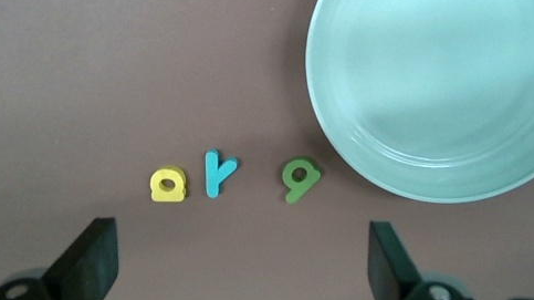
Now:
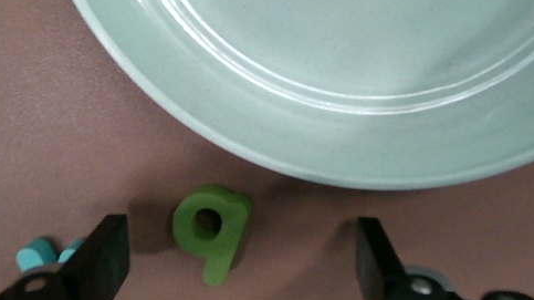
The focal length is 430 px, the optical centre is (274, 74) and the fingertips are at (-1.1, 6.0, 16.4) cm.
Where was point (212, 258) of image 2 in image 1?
[294, 190]
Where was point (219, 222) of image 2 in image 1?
[305, 176]
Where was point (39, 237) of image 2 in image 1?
[215, 148]
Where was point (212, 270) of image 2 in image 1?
[291, 196]
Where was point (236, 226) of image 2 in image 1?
[311, 181]
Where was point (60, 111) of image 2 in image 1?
[255, 80]
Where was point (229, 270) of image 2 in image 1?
[298, 199]
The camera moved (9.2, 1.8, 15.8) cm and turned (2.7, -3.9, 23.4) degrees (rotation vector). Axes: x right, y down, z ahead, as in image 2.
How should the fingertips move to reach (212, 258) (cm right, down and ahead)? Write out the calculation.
In image 1: (294, 190)
Lens distortion: small
Without the rotation = (294, 190) rotated by (-2.7, 3.9, -23.4) degrees = (373, 189)
Disparity in x = 373 - 212 = 161 px
Pixels from centre = 373 - 274 = 99 px
Depth = (focal length * move right - pixels from centre * move ahead) / disparity = (430 * 9.2 - 99 * 15.8) / 161 = (3956 - 1564.2) / 161 = 2391.8 / 161 = 14.9 cm
Right of the camera = (x - centre x) * depth / focal length = (212 - 274) * 14.9 / 430 = -2.1 cm
Down from the camera = (y - centre y) * depth / focal length = (258 - 74) * 14.9 / 430 = 6.4 cm
Offset = (right, down, depth) - fingertips = (-2.1, 6.4, 14.9) - (-1.1, 6.0, 16.4) = (-1.0, 0.4, -1.5) cm
Between the fingers? yes
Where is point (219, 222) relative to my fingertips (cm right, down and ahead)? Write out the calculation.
In image 1: (305, 176)
Lens distortion: small
Without the rotation = (305, 176) rotated by (-2.7, 3.9, -23.4) degrees = (377, 171)
Disparity in x = 377 - 219 = 158 px
Pixels from centre = 377 - 274 = 103 px
Depth = (focal length * move right - pixels from centre * move ahead) / disparity = (430 * 9.2 - 103 * 15.8) / 158 = (3956 - 1627.4) / 158 = 2328.6 / 158 = 14.7 cm
Right of the camera = (x - centre x) * depth / focal length = (219 - 274) * 14.7 / 430 = -1.9 cm
Down from the camera = (y - centre y) * depth / focal length = (222 - 74) * 14.7 / 430 = 5.1 cm
Offset = (right, down, depth) - fingertips = (-1.9, 5.1, 14.7) - (-1.1, 6.0, 16.4) = (-0.8, -0.9, -1.7) cm
Between the fingers? maybe
